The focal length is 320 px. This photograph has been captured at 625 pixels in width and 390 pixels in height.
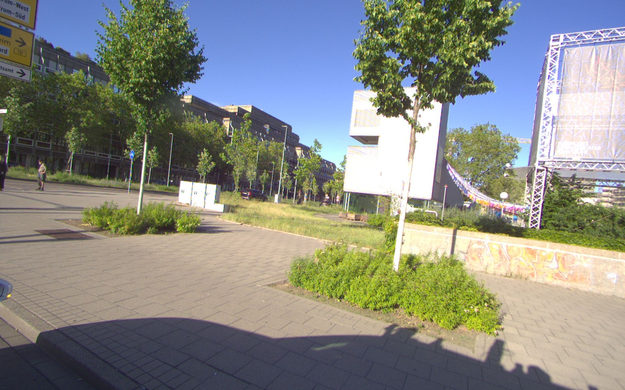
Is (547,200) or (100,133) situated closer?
(547,200)

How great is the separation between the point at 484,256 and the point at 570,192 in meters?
8.87

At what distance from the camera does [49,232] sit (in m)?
6.93

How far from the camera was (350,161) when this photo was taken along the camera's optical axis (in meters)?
35.8

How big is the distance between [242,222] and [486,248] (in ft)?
26.7

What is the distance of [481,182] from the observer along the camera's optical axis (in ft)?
217

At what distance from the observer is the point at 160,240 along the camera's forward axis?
7.28m

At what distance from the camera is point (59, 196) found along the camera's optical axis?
53.0 ft

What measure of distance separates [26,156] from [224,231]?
211 feet

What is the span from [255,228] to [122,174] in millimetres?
63297

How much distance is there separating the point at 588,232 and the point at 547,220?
1.51 m

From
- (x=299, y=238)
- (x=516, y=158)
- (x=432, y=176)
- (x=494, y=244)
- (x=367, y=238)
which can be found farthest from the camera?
(x=516, y=158)

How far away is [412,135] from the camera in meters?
5.26

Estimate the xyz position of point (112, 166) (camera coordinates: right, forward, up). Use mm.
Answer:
(-42496, 67912, 7563)

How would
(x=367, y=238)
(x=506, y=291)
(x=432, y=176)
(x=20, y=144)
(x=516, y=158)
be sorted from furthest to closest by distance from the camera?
1. (x=516, y=158)
2. (x=20, y=144)
3. (x=432, y=176)
4. (x=367, y=238)
5. (x=506, y=291)

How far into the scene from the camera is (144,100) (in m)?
8.53

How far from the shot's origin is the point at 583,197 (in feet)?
45.5

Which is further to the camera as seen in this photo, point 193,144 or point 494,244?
point 193,144

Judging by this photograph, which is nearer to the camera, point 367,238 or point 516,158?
point 367,238

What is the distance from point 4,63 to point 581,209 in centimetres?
2049

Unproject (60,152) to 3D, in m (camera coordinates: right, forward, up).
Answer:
(-45.86, 58.20, 8.99)

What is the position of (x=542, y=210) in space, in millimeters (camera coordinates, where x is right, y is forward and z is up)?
(9208, 12954, -254)

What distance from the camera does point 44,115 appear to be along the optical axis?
1813 inches
